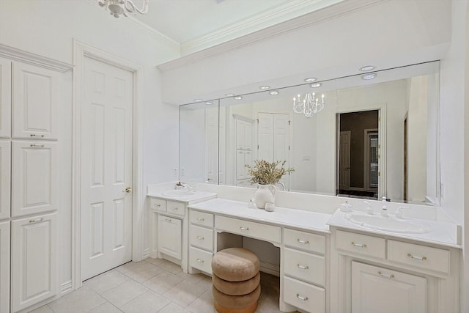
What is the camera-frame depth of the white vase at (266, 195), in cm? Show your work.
Edges: (264, 184), (264, 209)
Real span across the line of sight: about 26.9 cm
Span in pixels = 209 - 184 = 25 px
Focal length: about 220 px
Distance from the camera = focal length * real span / span in pixels = 220 * 26.9 / 25 = 236.7 cm
